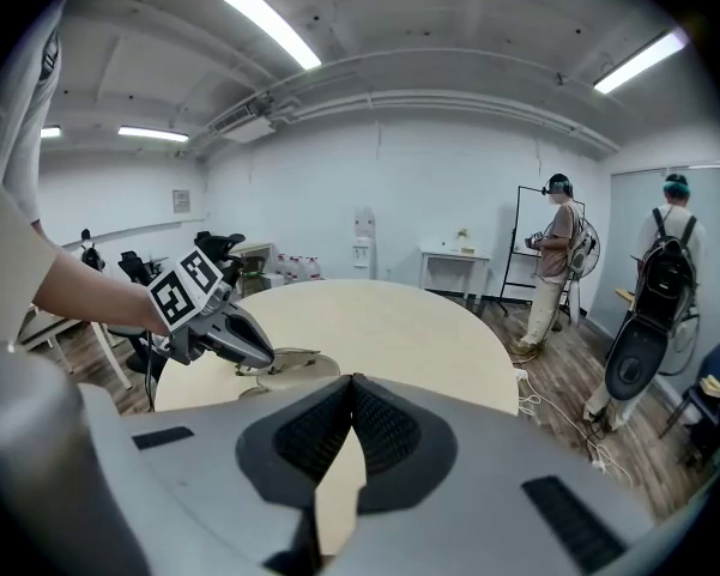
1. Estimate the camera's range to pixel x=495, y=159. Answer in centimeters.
About 185.7 cm.
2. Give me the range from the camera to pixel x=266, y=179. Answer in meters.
About 2.836 m.
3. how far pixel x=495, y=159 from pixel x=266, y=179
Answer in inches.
About 147.5 in.
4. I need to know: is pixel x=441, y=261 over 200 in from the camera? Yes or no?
No.
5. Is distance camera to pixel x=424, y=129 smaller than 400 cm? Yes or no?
Yes.
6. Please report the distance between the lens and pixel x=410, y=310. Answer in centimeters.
About 67.5 cm.
